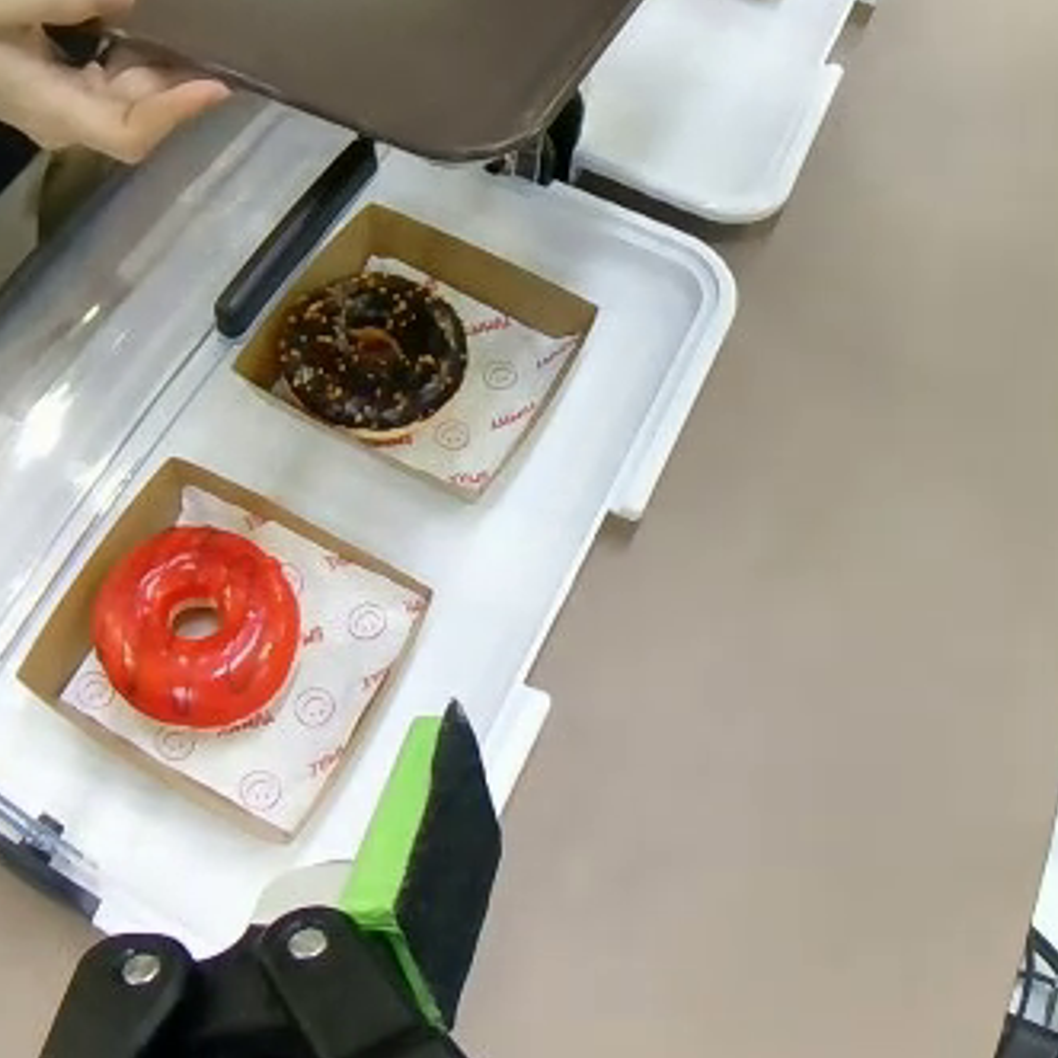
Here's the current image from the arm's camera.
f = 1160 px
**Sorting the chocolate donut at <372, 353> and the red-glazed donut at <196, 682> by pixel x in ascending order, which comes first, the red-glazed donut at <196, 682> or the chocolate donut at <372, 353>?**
the red-glazed donut

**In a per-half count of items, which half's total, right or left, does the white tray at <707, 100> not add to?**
left

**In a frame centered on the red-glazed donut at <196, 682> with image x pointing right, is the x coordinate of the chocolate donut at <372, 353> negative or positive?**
positive

